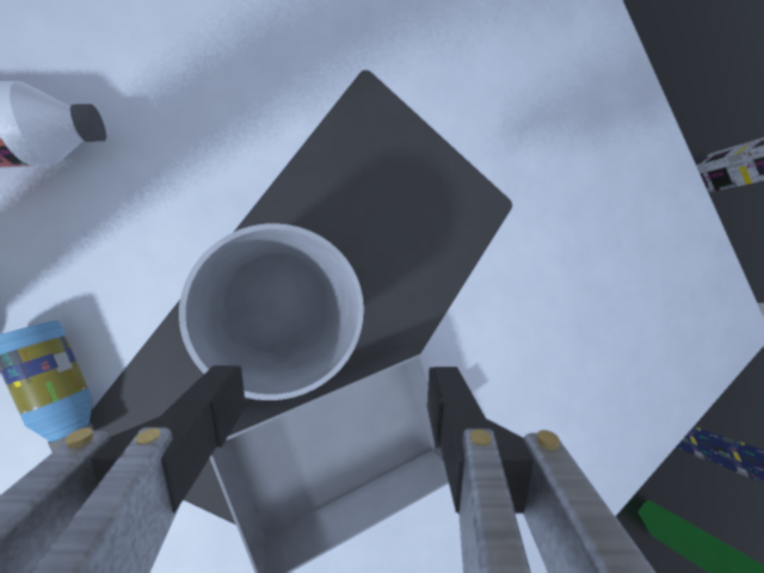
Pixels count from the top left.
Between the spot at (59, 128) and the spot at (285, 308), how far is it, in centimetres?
~24.1 cm

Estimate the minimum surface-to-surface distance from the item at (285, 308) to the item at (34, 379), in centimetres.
~12.3 cm

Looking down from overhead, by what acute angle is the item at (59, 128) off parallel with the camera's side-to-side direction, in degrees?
~10 deg

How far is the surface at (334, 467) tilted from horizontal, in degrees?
~0 deg

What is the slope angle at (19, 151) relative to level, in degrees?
~61 deg

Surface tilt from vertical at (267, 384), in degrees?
~0 deg

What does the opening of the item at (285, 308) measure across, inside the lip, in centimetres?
~11.0 cm

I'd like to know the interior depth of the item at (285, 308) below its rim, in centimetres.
~14.8 cm

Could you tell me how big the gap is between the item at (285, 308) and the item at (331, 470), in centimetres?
~3.8 cm

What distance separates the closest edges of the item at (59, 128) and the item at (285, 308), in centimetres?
~15.3 cm

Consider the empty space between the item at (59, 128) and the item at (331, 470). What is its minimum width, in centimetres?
~27.6 cm

